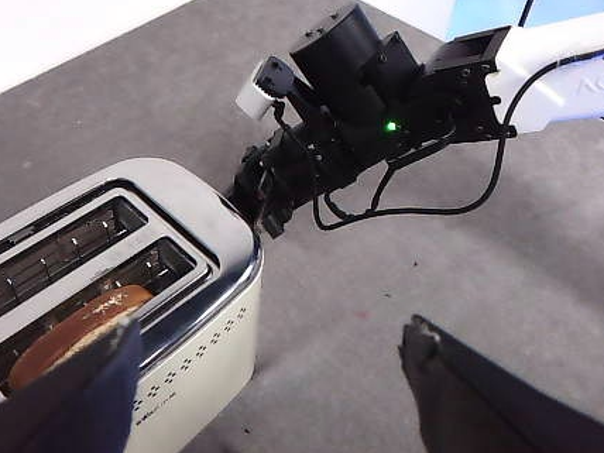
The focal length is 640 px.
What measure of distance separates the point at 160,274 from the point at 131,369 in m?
0.33

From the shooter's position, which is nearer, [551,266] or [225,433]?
[225,433]

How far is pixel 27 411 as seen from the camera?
0.295ft

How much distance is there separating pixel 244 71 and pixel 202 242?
18.92 inches

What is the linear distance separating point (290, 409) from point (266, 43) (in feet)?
1.82

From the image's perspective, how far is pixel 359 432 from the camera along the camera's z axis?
1.816 ft

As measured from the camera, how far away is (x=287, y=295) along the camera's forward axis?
640mm

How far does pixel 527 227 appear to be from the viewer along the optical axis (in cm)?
72.4

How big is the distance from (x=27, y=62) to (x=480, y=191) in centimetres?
58.3

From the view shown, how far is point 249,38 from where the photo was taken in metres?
0.92

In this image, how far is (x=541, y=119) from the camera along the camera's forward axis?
0.44 meters

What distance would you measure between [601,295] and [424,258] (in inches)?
7.05

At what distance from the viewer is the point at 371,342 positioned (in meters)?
0.61

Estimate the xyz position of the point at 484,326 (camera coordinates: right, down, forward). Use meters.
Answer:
(0.177, 0.097, 0.634)

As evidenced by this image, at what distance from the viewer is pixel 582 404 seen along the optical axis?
1.925 ft

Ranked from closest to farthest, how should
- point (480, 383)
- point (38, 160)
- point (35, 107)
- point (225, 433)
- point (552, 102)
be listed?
point (480, 383) → point (552, 102) → point (225, 433) → point (38, 160) → point (35, 107)

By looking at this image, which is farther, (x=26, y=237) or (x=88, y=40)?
(x=88, y=40)

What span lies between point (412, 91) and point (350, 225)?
0.26 meters

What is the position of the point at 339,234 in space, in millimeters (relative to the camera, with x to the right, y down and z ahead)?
(40, 9, 697)

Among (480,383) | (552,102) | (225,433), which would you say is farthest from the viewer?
(225,433)

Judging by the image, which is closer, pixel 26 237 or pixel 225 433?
pixel 26 237

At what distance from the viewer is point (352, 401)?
57.2cm

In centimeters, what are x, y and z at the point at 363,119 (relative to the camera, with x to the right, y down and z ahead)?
(4.5, -7.9, 47.3)
